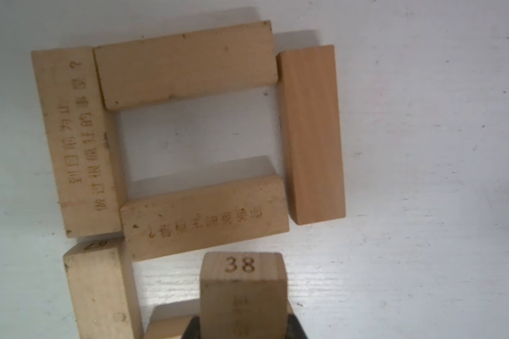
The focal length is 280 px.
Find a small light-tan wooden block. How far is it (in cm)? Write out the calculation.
Pixel: (208, 62)
Edge pixels: (100, 79), (274, 51)
Size in the image = √((274 - 100)² + (79 - 51)²) = 176 px
Physical size ≈ 7.4 cm
Depth = focal length · physical size / size in the image = 280 · 7.4 / 176 = 11.8 cm
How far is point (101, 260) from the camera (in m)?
0.127
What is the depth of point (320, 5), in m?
0.134
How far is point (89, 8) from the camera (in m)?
0.126
